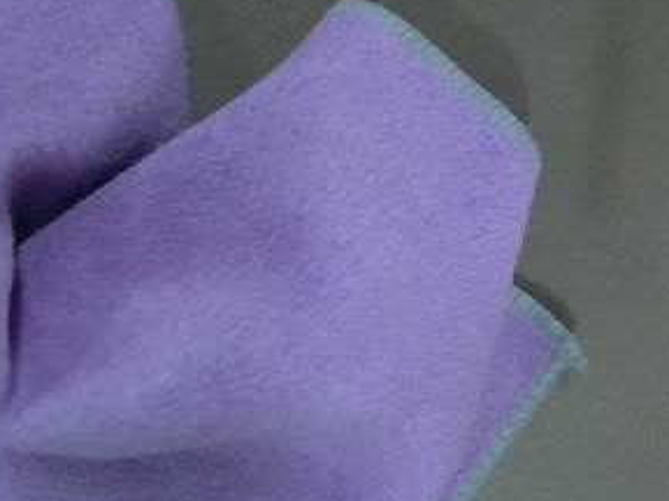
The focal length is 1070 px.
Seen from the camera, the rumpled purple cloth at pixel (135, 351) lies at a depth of 20.5 cm.
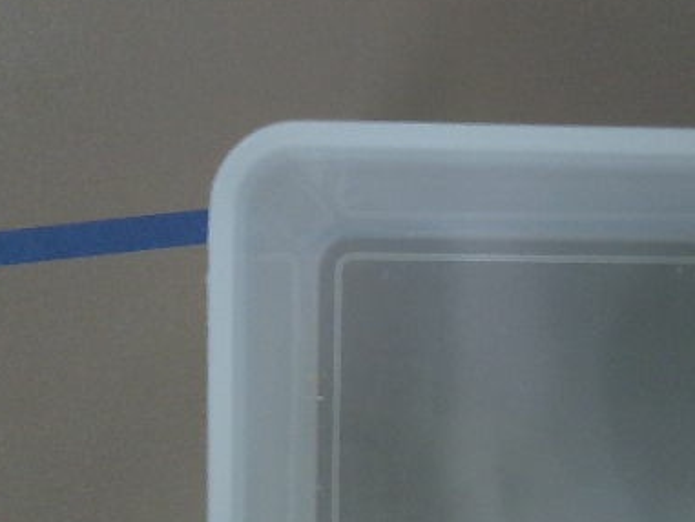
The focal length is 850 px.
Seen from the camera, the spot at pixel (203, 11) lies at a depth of 25.1 cm.
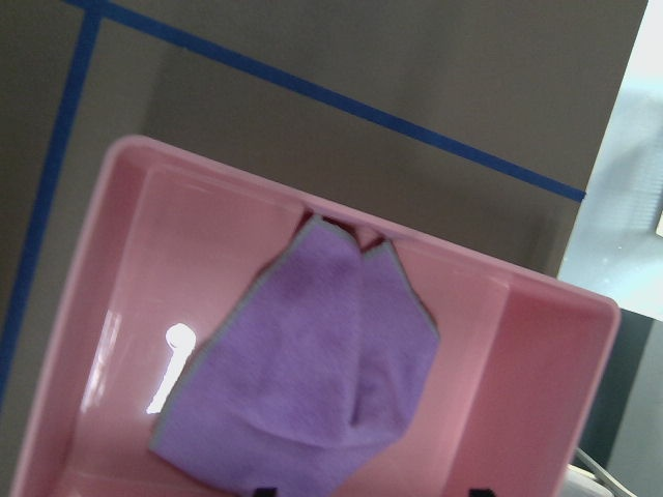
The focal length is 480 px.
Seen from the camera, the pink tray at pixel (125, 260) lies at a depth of 31.7 cm.
